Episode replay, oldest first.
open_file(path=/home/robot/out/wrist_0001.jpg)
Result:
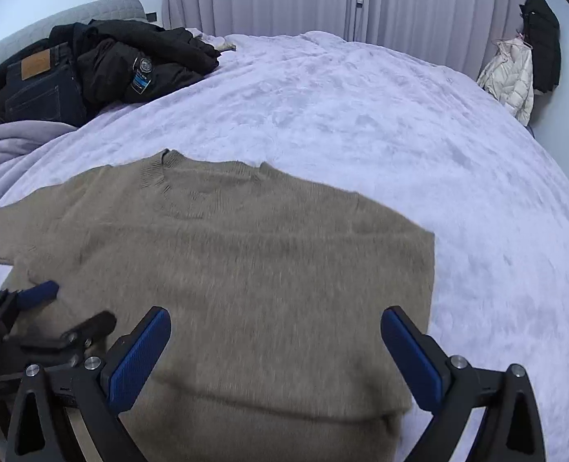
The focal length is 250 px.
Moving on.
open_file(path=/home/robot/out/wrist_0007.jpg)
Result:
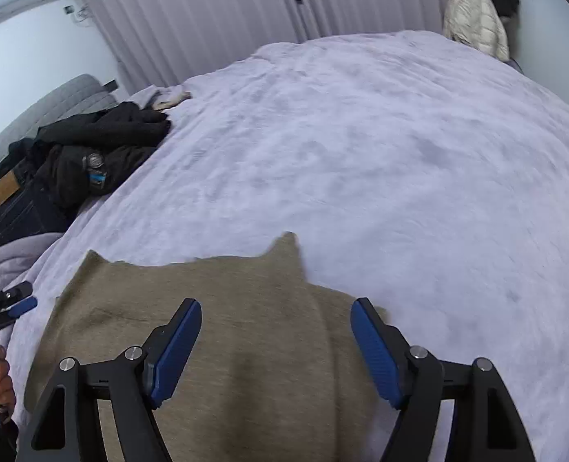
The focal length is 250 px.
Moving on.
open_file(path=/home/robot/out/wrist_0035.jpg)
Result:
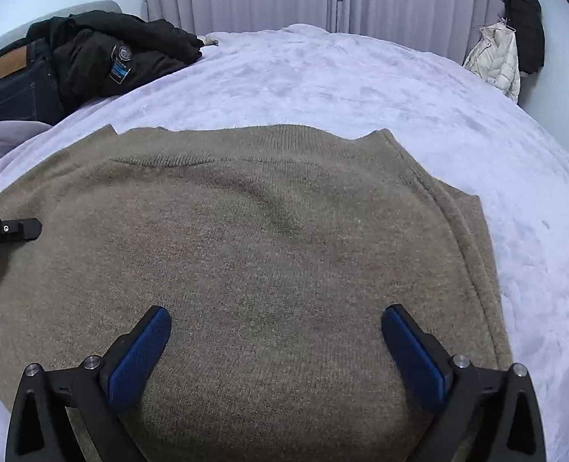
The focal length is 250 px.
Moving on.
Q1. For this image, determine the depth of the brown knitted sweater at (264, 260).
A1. 4.7 inches

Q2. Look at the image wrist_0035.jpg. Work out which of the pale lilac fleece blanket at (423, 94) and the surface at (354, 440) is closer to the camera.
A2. The surface at (354, 440)

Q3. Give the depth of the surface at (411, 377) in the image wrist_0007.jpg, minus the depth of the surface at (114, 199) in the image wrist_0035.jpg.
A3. -3.6 inches

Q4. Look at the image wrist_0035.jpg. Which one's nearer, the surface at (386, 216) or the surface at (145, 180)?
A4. The surface at (386, 216)

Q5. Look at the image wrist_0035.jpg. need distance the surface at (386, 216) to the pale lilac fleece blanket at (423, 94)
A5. 13.0 inches

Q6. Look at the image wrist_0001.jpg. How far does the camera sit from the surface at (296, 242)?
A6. 7.9 inches

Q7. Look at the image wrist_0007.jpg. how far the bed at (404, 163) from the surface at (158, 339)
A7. 10.5 inches

